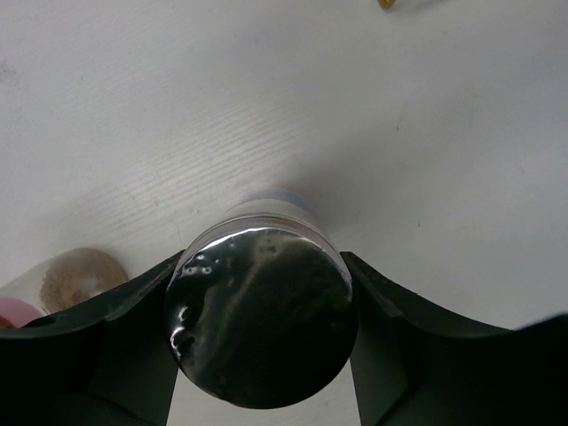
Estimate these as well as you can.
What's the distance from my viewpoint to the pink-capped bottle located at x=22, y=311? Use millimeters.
163 mm.
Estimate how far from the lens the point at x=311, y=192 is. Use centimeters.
24.0 cm.
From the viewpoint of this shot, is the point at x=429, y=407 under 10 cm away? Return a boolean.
True
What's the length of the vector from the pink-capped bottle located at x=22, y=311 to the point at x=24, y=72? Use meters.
0.162 m.
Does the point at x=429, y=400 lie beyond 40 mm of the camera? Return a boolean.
True
